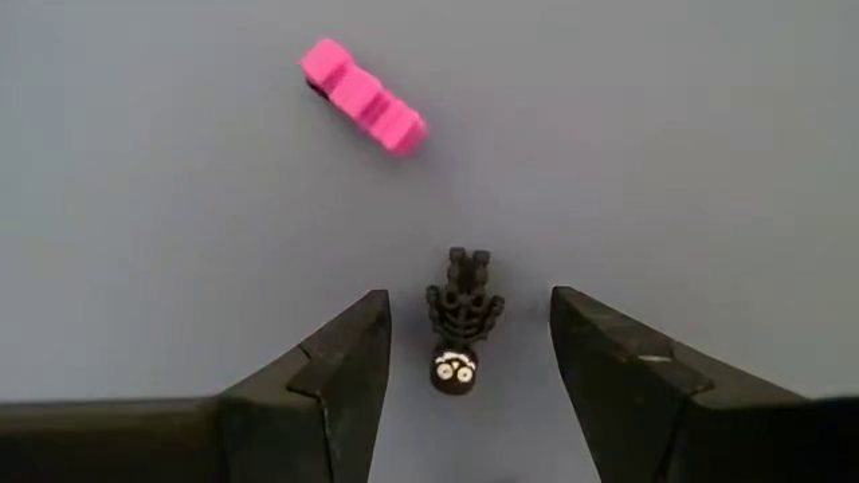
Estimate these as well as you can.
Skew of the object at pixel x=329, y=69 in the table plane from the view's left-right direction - 43 deg
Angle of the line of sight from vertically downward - 3 deg
